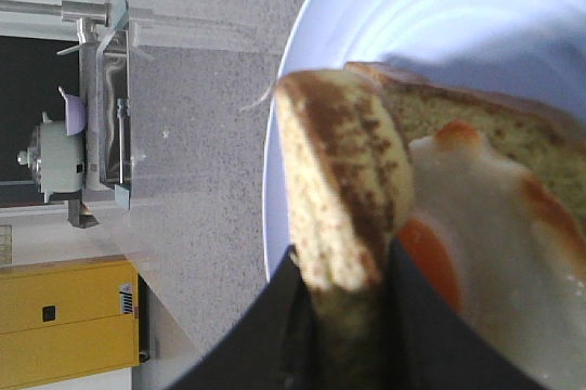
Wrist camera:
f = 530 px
wrist cam up-down from the gripper's centerline to the bread at (x=349, y=172) (cm)	3 up
